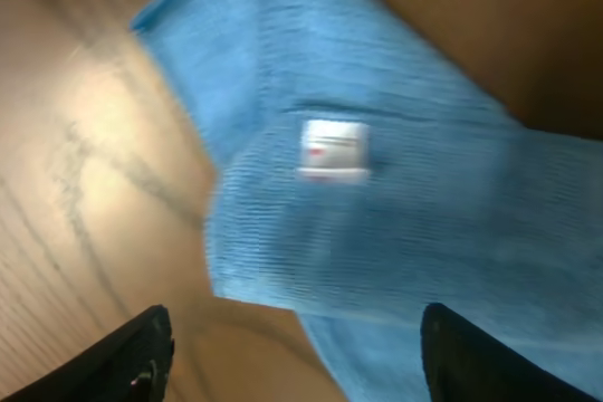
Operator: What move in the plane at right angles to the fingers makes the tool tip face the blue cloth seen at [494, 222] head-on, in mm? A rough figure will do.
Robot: 79 millimetres right, 5 millimetres up
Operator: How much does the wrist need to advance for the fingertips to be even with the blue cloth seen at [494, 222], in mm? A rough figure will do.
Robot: About 53 millimetres
